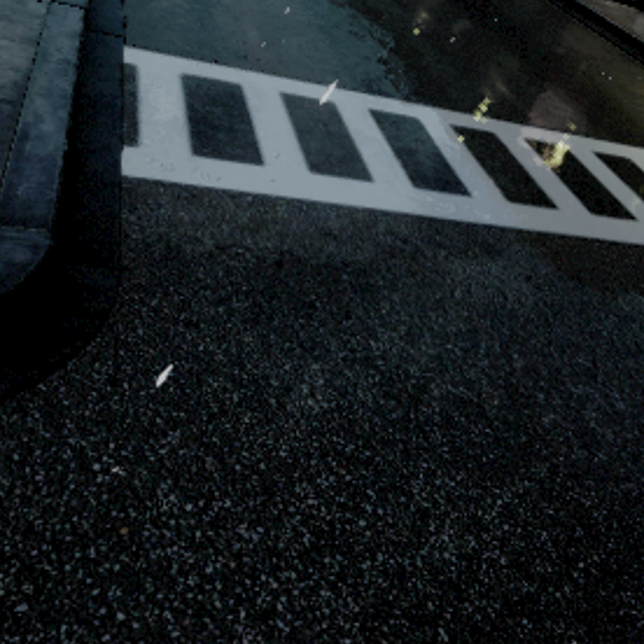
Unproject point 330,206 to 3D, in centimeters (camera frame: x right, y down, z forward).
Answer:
(9, -100, 636)

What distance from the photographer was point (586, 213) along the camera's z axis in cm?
771

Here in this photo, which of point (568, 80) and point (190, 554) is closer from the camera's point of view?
point (190, 554)

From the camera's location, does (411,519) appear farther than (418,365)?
No

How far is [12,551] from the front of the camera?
327 cm

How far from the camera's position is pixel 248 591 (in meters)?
3.36

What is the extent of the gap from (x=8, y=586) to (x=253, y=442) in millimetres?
1314

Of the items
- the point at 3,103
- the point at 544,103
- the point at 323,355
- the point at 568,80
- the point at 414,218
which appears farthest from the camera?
the point at 568,80

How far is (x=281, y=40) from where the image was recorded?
9.62m

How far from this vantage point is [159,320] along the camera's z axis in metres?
4.65

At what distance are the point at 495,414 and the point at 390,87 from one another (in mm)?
5822

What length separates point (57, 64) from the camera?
6.54 m

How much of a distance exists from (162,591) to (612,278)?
497cm

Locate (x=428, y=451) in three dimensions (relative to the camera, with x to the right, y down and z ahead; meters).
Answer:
(0.62, 0.74, 4.29)

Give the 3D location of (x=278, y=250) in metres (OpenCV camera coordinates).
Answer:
(-0.30, -0.54, 5.60)

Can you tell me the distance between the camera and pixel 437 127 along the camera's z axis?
8615mm

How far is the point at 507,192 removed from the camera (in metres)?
7.60

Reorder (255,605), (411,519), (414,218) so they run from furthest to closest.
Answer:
1. (414,218)
2. (411,519)
3. (255,605)

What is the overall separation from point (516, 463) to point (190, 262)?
254 cm

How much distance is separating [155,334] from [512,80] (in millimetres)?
8559

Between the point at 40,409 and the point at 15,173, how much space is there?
187cm

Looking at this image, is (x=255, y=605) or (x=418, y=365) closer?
(x=255, y=605)

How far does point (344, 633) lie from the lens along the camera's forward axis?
330 centimetres
